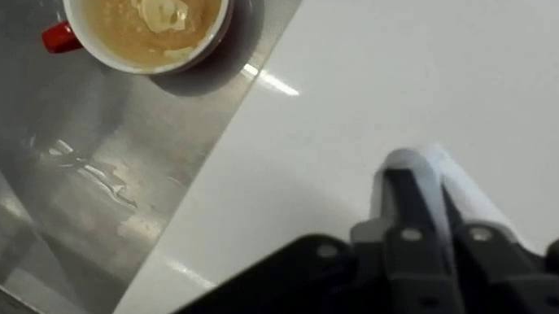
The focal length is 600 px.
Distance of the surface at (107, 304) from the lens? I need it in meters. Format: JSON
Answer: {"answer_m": 0.408}
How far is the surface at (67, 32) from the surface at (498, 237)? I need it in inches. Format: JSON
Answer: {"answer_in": 11.3}
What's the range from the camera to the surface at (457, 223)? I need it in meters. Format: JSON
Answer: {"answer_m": 0.136}
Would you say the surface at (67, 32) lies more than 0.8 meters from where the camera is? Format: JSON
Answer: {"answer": false}
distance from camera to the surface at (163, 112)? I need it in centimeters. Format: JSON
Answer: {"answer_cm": 39.7}
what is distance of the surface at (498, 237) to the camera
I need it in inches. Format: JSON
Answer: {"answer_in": 4.9}
